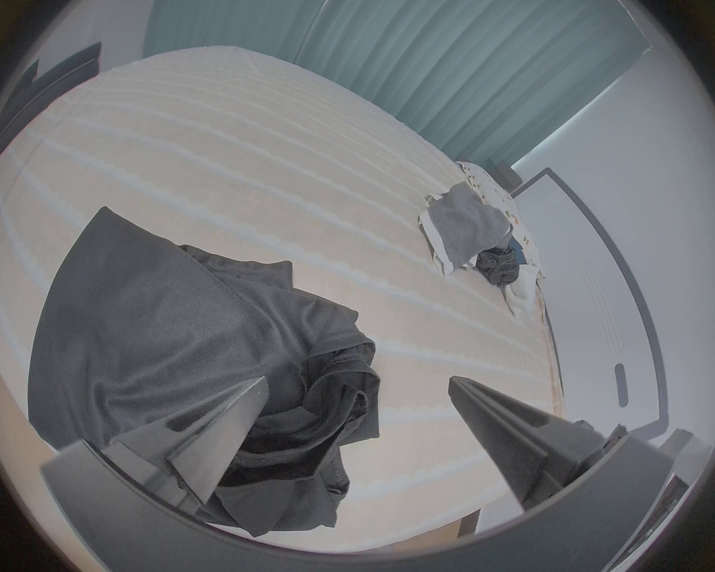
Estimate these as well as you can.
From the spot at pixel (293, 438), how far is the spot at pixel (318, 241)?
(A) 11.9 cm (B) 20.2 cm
(B) 20.2 cm
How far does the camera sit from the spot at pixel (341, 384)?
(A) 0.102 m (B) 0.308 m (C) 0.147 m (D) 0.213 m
(C) 0.147 m
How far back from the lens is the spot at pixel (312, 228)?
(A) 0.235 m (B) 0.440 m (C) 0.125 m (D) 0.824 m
(A) 0.235 m
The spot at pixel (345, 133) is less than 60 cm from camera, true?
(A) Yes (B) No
(A) Yes
